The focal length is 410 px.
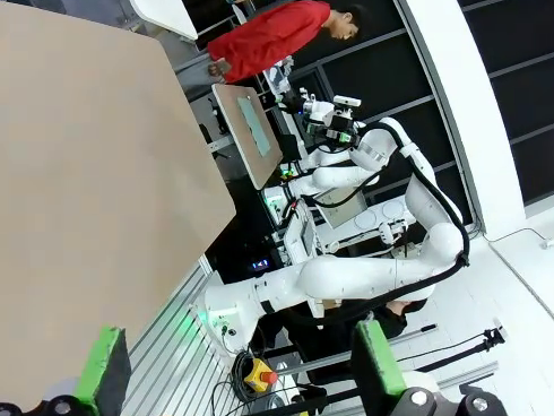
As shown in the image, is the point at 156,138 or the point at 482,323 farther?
the point at 482,323

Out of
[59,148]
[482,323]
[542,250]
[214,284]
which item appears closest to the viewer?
[59,148]

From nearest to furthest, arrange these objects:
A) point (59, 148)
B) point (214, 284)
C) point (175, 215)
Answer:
point (59, 148)
point (175, 215)
point (214, 284)

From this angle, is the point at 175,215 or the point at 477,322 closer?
the point at 175,215

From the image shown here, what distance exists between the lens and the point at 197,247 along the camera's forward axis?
90.5cm

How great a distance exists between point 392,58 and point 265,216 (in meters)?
2.60

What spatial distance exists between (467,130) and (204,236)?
3.44 meters

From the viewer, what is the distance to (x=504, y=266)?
10.303 ft

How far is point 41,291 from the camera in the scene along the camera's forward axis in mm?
435

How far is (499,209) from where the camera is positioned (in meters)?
3.75

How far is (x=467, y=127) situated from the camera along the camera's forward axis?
3.62m

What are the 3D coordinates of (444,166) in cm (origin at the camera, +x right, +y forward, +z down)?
(174.0, 400.2, -43.0)

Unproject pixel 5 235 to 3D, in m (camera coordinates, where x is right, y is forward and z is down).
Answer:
(-0.318, 0.407, 0.031)

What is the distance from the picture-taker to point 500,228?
3782mm

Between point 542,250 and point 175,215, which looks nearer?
point 175,215

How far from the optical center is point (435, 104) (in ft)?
12.69

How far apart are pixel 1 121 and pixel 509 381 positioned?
2688 mm

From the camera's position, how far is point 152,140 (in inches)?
34.56

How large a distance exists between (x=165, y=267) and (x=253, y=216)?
1422 millimetres

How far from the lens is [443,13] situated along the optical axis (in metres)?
3.37

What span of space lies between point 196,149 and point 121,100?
339 millimetres

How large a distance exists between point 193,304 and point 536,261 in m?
3.06

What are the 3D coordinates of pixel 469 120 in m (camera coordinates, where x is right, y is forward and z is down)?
(1.861, 3.601, -0.843)
